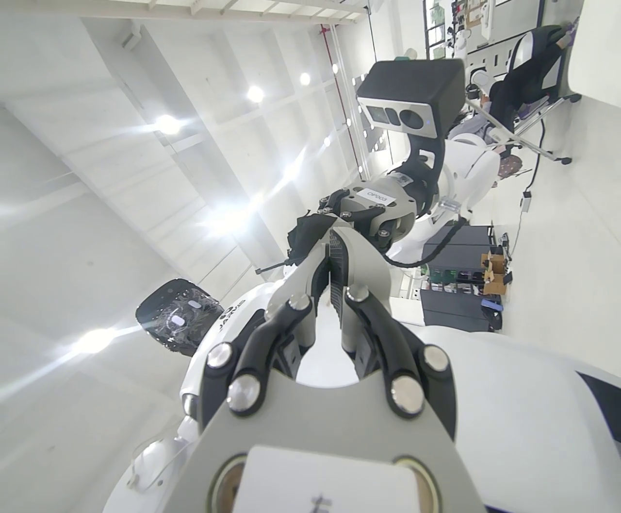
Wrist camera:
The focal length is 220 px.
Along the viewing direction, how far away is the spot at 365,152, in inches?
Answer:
266.3 in
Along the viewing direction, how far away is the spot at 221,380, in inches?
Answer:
2.5 in
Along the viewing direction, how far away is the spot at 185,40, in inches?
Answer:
134.4 in
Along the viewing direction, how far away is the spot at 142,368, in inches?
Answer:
124.3 in
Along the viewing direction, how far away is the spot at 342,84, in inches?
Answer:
239.1 in
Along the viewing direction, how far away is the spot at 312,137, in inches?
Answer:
217.5 in
